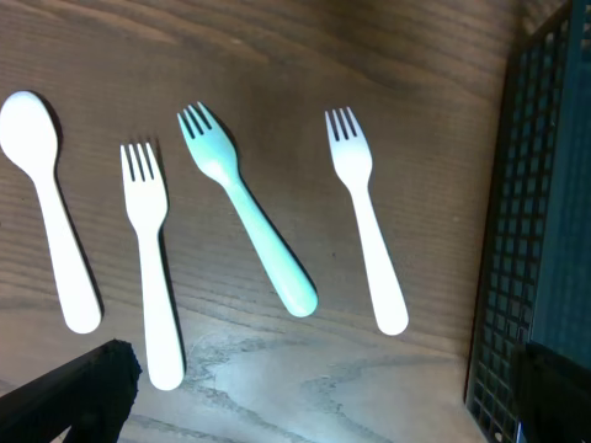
* **lens-to-pixel (x=358, y=58) distance:** 27.3 centimeters
* **pixel (x=59, y=95) z distance from camera:** 26.8 centimeters
* **farther object (pixel (x=530, y=368) | pixel (x=201, y=74)):** pixel (x=201, y=74)
* **pixel (x=325, y=304) distance from pixel (x=25, y=415):** 22.0 centimeters
* **pixel (x=530, y=368) / pixel (x=59, y=95) distance:** 29.8 centimeters
* **true distance pixel (x=201, y=74) to pixel (x=144, y=241):** 11.7 centimeters
